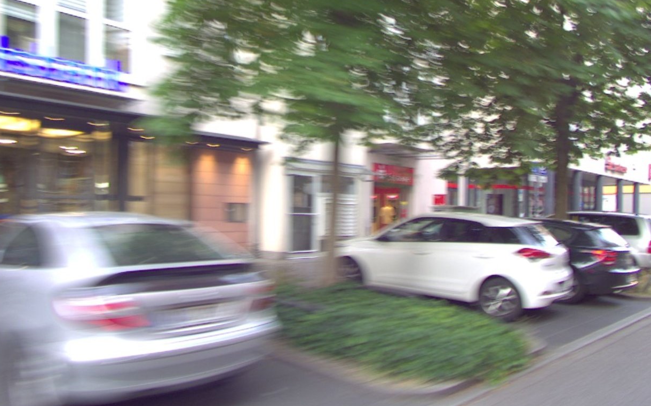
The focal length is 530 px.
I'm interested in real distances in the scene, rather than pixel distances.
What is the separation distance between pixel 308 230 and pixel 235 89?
1152 cm

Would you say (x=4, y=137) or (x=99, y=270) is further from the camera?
(x=4, y=137)

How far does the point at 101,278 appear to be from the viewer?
127 inches

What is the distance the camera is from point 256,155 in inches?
567

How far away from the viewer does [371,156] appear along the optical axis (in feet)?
59.9

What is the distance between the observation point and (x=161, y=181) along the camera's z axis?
12486 millimetres

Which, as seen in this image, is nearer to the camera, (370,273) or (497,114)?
(370,273)

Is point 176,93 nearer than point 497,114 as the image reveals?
Yes

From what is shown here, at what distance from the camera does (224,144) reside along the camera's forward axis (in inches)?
526

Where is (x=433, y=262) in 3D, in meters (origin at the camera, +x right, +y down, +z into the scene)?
(1.67, 0.90, 8.52)

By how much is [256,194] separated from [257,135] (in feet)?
5.16

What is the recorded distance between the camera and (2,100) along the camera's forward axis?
26.8 ft

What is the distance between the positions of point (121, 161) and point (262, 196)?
4.21 meters

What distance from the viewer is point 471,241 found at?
8265 millimetres

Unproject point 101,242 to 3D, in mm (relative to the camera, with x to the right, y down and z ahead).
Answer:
(-1589, 267, 3598)

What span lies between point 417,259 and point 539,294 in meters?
1.84

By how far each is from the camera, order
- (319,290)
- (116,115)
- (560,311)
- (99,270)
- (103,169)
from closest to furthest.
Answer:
(99,270), (319,290), (560,311), (116,115), (103,169)

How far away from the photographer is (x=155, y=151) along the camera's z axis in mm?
12341

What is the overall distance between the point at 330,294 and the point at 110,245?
3.65 meters

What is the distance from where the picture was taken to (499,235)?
8.05 m

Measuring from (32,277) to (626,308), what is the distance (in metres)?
8.97

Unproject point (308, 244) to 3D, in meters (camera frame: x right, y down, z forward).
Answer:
(-0.56, 1.24, 16.53)

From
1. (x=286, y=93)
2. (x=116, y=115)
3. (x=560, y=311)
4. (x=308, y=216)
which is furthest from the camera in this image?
(x=308, y=216)
